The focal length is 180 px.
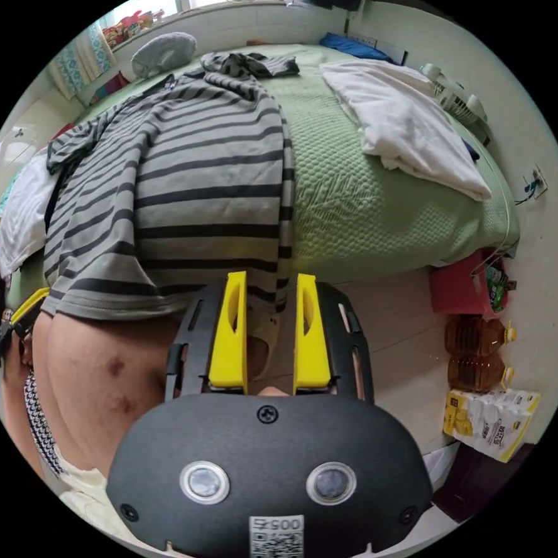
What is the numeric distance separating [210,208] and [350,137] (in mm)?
200

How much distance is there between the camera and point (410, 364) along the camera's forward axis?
606 millimetres

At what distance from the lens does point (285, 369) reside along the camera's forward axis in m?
0.59

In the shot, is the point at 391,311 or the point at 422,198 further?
the point at 391,311

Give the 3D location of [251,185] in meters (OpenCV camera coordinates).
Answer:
(-0.026, -0.090, 0.156)

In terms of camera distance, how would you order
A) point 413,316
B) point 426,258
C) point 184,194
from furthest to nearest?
point 413,316
point 426,258
point 184,194

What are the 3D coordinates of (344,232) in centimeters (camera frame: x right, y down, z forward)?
(7.4, -5.2, 18.5)

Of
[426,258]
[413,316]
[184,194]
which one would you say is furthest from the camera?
[413,316]

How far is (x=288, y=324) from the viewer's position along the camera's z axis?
62.6cm

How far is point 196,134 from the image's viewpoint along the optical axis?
171 mm

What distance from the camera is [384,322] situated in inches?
25.25

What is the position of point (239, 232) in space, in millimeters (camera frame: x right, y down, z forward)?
(-39, -45, 165)

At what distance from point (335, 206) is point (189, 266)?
0.559 ft

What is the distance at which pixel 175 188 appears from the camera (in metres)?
0.16

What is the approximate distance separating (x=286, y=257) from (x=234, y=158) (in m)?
0.12

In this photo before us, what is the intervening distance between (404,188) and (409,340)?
72.6 cm

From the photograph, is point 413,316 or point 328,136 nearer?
point 328,136

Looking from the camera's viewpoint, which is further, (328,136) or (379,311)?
(379,311)

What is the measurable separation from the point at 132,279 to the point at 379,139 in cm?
29.1

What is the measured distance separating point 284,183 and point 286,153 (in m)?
0.04

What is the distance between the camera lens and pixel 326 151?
0.543ft

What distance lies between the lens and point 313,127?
0.17 metres

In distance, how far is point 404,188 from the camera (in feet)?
0.57
